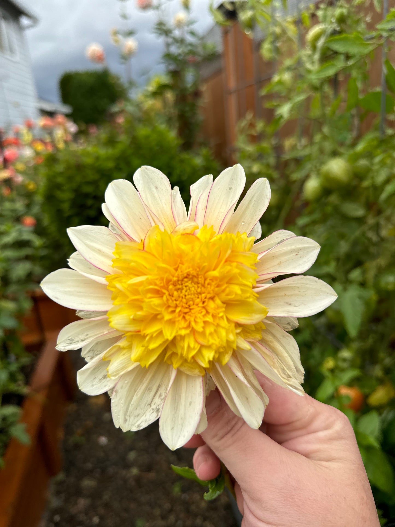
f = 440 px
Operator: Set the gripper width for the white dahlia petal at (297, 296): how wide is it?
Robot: ~1.7 centimeters
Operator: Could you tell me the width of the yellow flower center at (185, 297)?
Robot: ~6.2 centimeters
